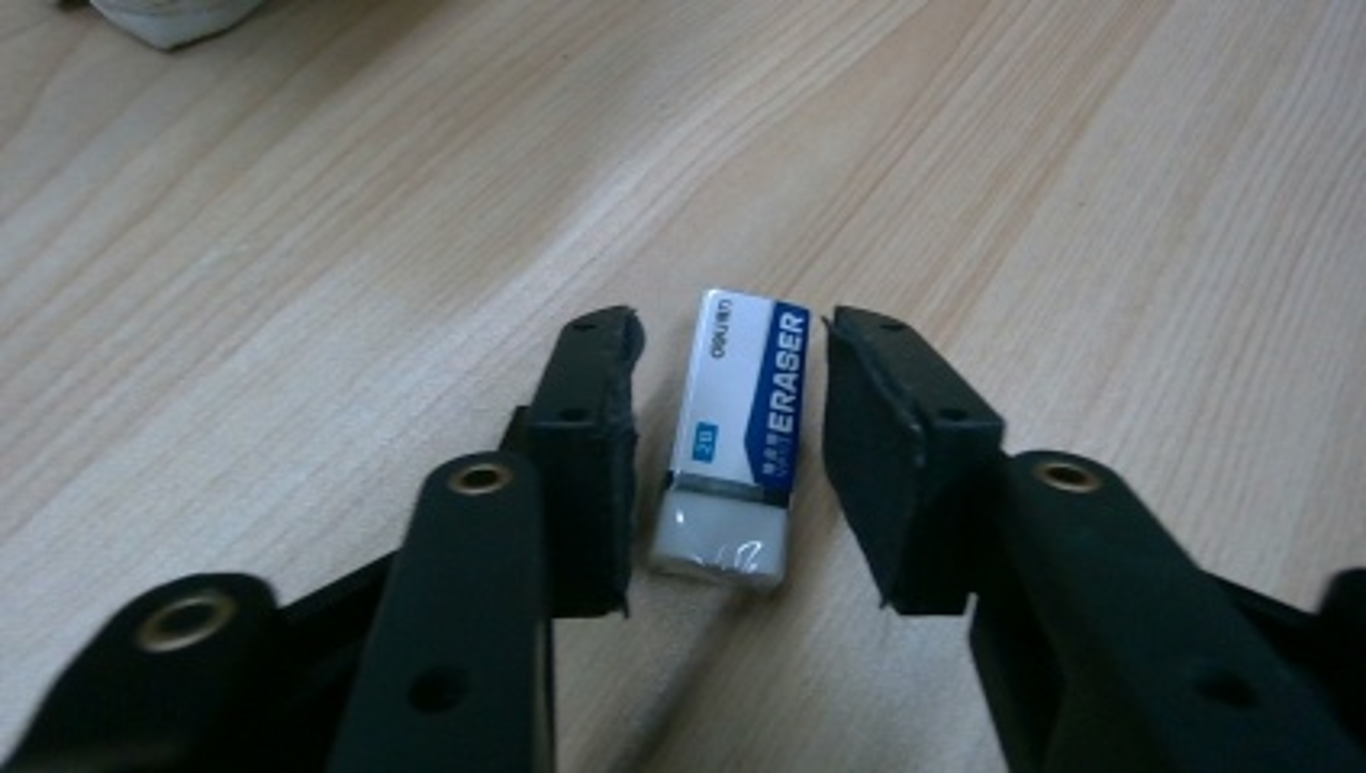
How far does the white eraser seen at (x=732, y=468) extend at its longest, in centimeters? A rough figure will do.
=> 4 cm
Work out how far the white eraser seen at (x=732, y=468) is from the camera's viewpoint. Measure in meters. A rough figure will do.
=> 0.10 m
